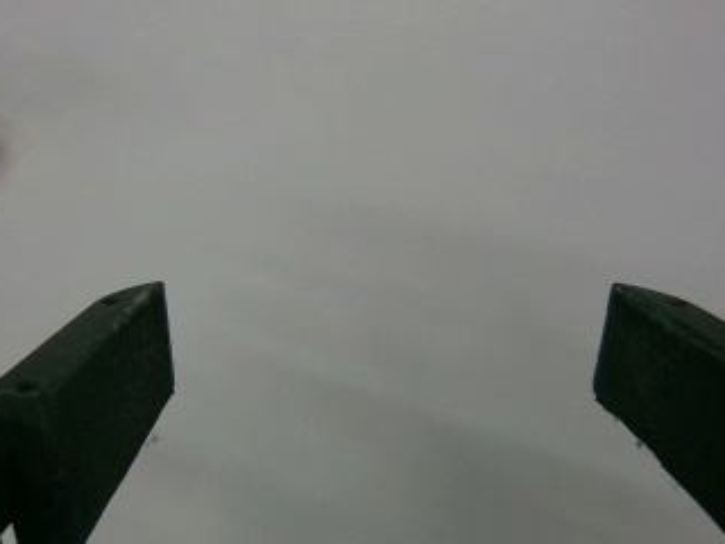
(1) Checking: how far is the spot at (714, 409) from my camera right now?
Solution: It's roughly 7 cm from the lens.
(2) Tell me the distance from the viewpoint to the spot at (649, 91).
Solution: Roughly 23 cm.
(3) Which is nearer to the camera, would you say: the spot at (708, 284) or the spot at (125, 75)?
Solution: Going with the spot at (708, 284).
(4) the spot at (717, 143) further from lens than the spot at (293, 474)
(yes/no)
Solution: yes
